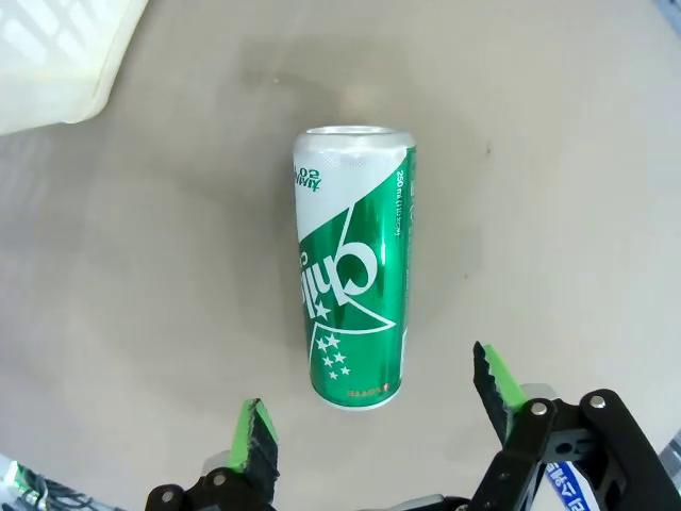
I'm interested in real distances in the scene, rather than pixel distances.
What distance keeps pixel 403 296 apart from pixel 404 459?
199mm

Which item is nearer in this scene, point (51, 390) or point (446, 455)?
point (51, 390)

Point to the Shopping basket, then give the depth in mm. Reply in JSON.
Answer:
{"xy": [53, 53], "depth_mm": 96}

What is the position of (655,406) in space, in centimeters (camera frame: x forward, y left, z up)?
(35.0, -40.8, -18.7)

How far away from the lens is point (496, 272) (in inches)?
8.78

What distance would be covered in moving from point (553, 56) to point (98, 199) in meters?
0.259

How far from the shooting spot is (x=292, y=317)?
220 millimetres

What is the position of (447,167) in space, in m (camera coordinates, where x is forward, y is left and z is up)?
(0.191, -0.056, 0.049)

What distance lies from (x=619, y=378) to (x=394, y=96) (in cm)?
34.4

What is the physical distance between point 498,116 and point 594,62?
7.9cm

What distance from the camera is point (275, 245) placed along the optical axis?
0.654 ft

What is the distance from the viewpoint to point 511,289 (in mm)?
230

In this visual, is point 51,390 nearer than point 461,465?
Yes

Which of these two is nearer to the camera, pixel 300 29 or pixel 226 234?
pixel 300 29

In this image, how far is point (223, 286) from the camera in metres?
0.207

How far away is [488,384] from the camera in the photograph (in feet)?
0.372

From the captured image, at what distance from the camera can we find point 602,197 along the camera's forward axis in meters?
0.209

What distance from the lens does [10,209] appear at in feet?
0.549

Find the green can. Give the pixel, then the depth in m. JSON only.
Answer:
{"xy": [354, 267], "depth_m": 0.153}
